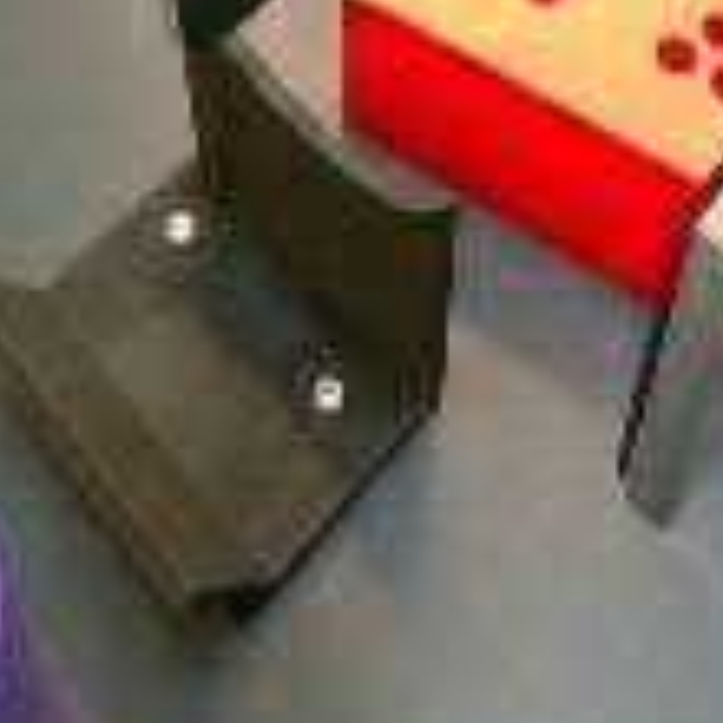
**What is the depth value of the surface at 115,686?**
Approximately 0.300 metres

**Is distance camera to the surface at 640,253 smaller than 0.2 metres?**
No

